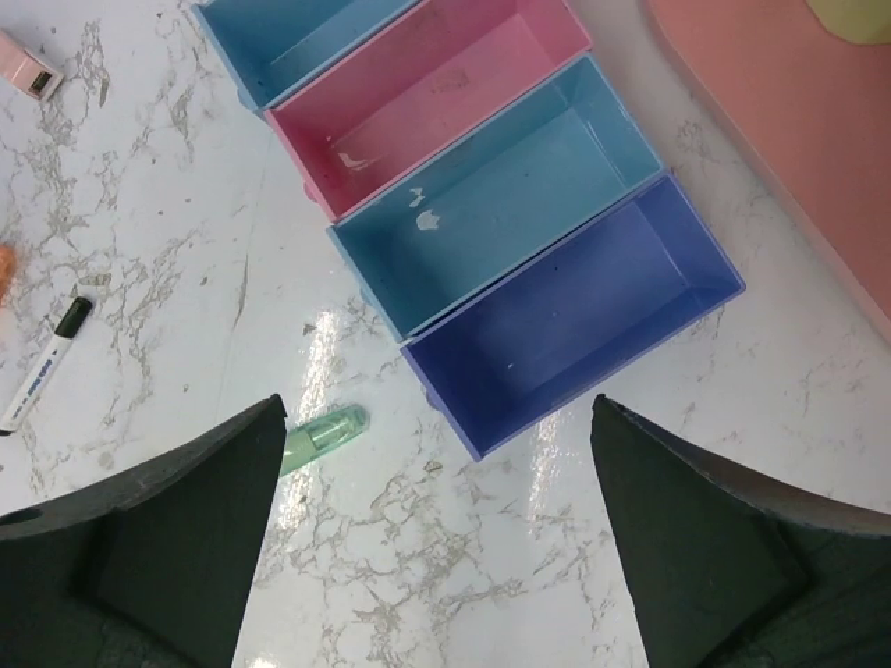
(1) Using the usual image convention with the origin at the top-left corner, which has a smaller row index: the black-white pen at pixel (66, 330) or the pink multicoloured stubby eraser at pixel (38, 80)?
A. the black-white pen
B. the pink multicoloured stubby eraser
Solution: B
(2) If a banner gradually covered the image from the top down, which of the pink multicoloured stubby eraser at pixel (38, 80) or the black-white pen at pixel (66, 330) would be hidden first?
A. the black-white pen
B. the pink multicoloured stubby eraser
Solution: B
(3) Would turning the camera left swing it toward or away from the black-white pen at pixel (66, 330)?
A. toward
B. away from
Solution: A
